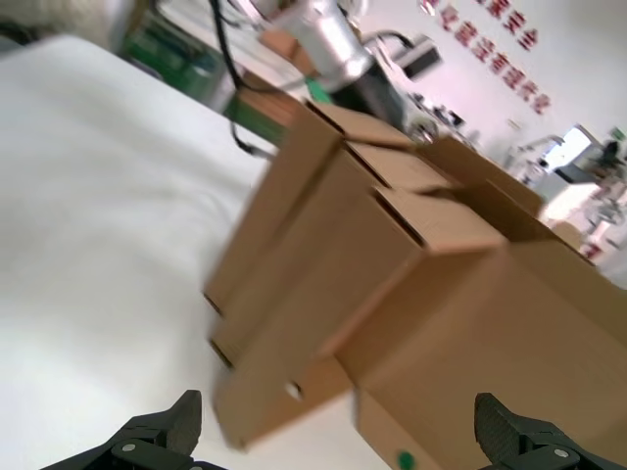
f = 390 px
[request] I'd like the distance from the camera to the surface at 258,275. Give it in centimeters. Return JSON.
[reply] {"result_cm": 34.3}
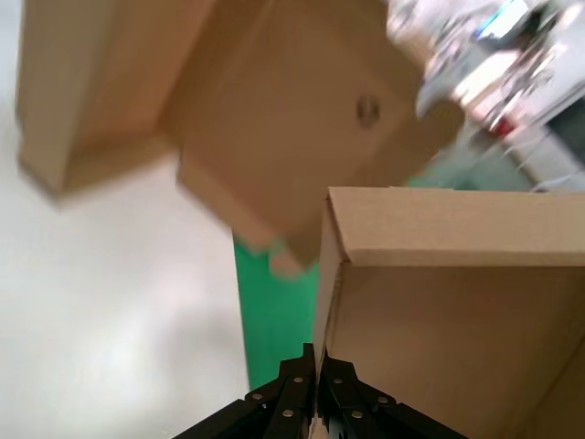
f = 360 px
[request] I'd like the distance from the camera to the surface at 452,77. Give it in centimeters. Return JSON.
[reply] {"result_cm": 267.2}
